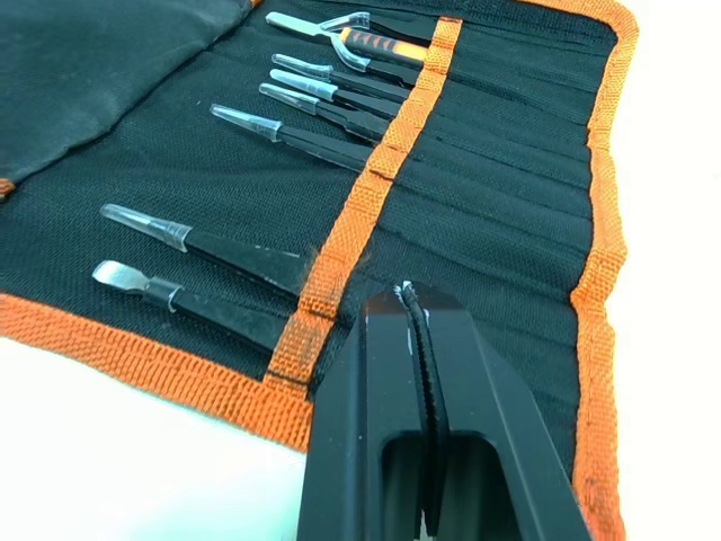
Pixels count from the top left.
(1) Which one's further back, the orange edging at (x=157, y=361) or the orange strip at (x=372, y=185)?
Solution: the orange strip
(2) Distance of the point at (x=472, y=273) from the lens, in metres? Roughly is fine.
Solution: 0.12 metres
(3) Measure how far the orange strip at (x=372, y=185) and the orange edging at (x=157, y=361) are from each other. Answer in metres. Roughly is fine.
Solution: 0.07 metres
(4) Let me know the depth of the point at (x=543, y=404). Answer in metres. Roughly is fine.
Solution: 0.09 metres
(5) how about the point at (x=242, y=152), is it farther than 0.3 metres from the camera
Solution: no
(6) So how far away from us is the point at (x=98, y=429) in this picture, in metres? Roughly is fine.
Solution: 0.09 metres
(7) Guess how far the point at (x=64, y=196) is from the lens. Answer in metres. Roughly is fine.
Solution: 0.11 metres
